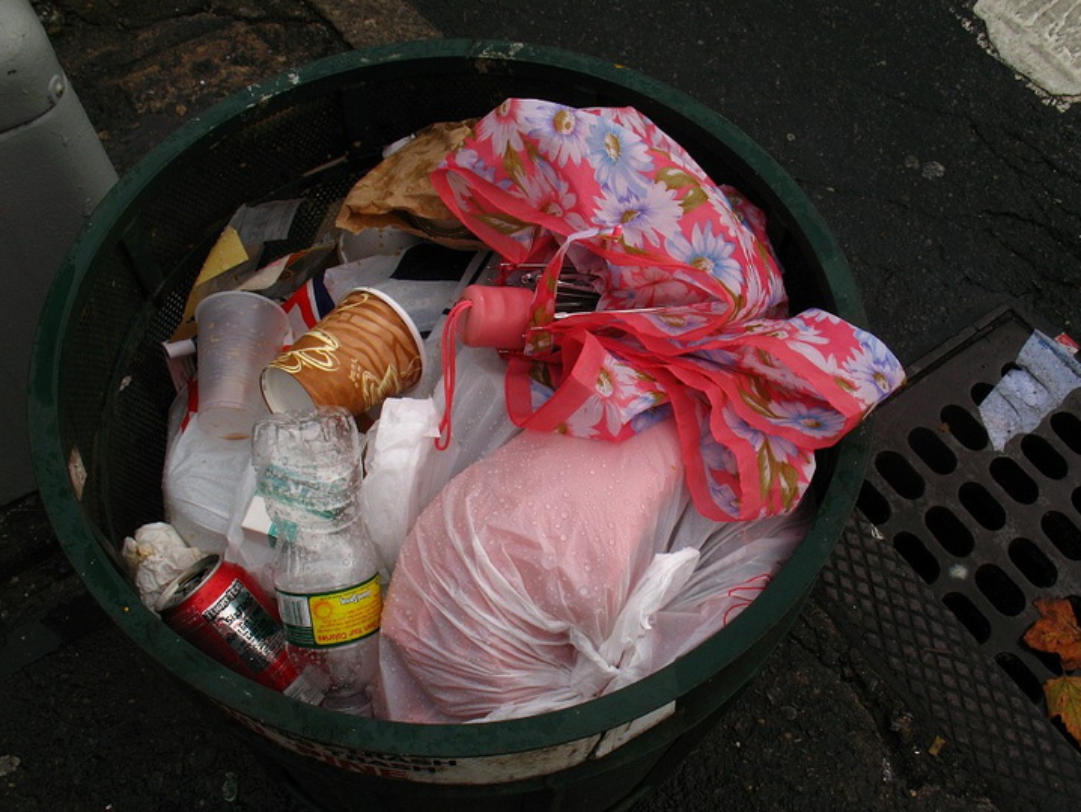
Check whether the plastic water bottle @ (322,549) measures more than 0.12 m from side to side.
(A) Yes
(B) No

B

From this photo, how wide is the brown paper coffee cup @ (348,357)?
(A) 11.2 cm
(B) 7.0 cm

B

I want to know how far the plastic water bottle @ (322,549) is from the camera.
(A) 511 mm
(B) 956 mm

B

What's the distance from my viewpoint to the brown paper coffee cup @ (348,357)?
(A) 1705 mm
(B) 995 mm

B

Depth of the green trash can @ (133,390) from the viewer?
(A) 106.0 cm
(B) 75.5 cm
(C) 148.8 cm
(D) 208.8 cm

A

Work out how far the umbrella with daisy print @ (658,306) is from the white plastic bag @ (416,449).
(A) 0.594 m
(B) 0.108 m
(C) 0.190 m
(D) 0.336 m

C

